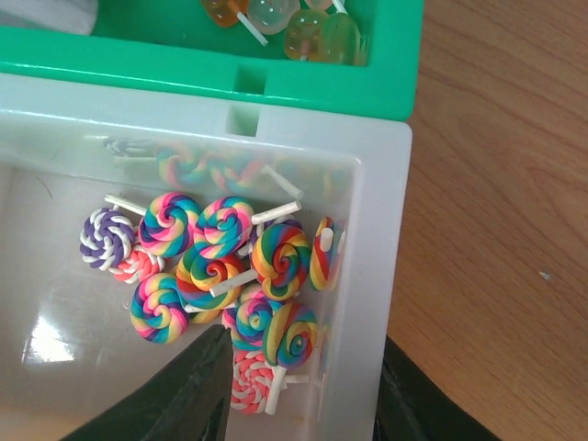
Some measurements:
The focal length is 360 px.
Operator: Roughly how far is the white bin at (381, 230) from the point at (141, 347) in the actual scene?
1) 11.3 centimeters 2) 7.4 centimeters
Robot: 1) 11.3 centimeters
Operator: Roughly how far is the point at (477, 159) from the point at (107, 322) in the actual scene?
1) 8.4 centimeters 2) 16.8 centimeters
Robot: 2) 16.8 centimeters
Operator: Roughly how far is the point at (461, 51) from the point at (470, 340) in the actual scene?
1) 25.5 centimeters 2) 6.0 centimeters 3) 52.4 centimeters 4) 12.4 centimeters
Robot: 4) 12.4 centimeters
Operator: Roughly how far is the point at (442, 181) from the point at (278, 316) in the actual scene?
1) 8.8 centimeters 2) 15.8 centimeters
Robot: 1) 8.8 centimeters
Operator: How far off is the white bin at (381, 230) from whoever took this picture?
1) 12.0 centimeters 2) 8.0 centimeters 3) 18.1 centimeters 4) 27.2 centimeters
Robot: 2) 8.0 centimeters
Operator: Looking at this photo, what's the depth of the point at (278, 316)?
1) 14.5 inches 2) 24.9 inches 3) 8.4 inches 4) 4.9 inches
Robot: 4) 4.9 inches
